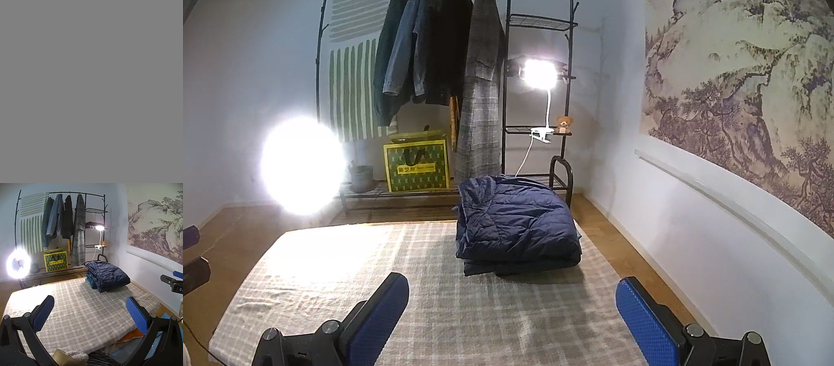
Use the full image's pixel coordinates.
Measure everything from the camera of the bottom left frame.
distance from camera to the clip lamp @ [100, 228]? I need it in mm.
~1035 millimeters

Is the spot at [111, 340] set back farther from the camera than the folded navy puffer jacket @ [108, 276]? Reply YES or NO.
NO

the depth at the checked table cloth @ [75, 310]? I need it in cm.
~51.1 centimeters

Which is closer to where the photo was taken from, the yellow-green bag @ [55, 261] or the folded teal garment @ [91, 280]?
The folded teal garment

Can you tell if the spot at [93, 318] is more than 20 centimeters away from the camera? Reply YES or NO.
YES

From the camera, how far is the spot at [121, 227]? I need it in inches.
~54.1 inches

